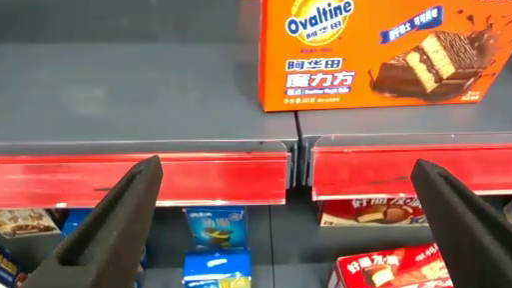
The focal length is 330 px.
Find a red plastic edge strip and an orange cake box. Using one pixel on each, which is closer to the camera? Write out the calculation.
Red plastic edge strip: at (499, 168), depth ≈ 24.0 cm
Orange cake box: at (359, 52), depth ≈ 21.5 cm
Comparison: 21.5 < 24.0
Closer to the camera: orange cake box
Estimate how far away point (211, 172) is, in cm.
23.4
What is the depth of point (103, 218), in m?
0.090
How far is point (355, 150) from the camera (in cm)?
23.0
